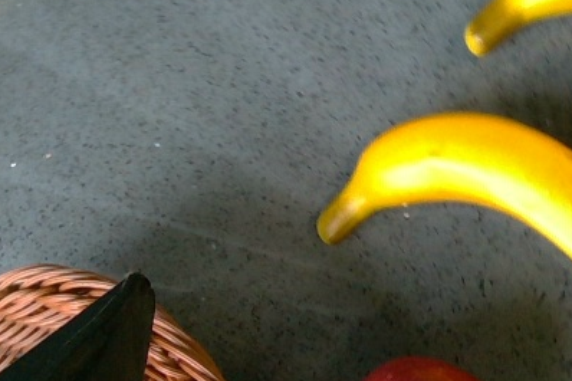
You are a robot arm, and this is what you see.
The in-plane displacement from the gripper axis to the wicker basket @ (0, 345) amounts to 17.3 cm to the left and 14.8 cm down.
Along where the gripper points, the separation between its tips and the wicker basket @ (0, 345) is 12.8 cm.
